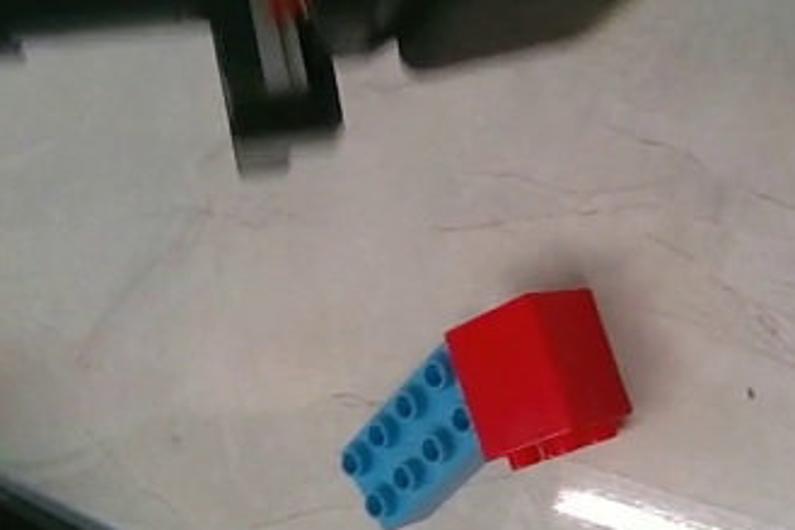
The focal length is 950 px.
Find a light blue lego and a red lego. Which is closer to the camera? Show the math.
Light blue lego: at (411, 456), depth ≈ 29.6 cm
Red lego: at (535, 366), depth ≈ 25.0 cm
Comparison: 25.0 < 29.6
Answer: red lego
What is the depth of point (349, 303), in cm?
33.2
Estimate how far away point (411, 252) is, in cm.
31.2
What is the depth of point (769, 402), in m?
0.246
